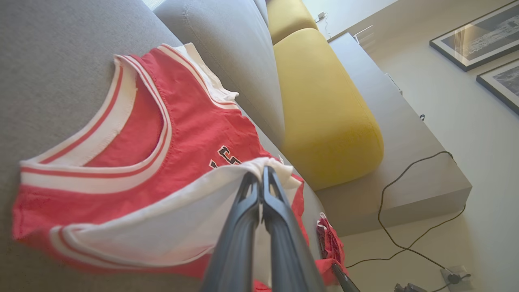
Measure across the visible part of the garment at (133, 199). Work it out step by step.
Actual size ≈ 28.1 cm
Opposite edges: (57, 257), (244, 116)
Apparent size = √((244 - 57)² + (257 - 116)²) = 234 px
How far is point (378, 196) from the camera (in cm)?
81.6
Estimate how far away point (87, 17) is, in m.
0.202
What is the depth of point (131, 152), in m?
0.183
